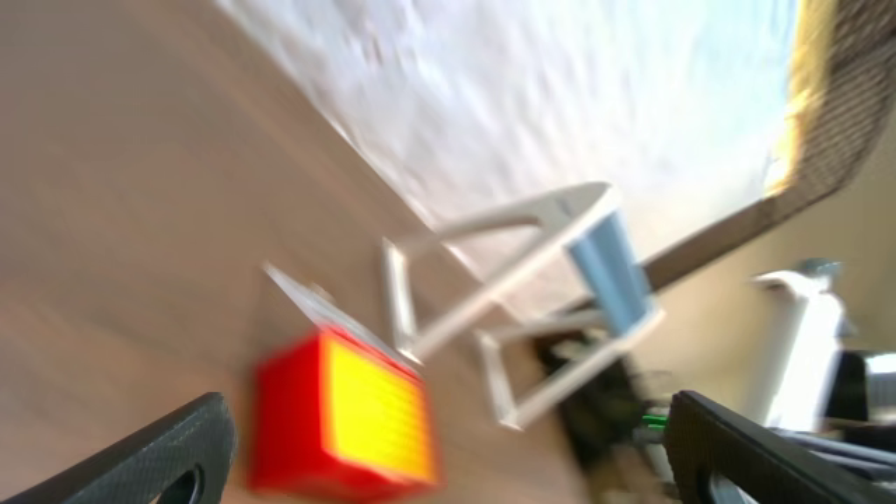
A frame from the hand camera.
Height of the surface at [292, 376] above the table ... 1.3 inches.
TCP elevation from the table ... 7.1 inches.
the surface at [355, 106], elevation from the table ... 1.6 inches.
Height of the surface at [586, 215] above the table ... 9.5 inches.
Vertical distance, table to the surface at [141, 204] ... 0.0 inches.
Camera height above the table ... 8.8 inches.
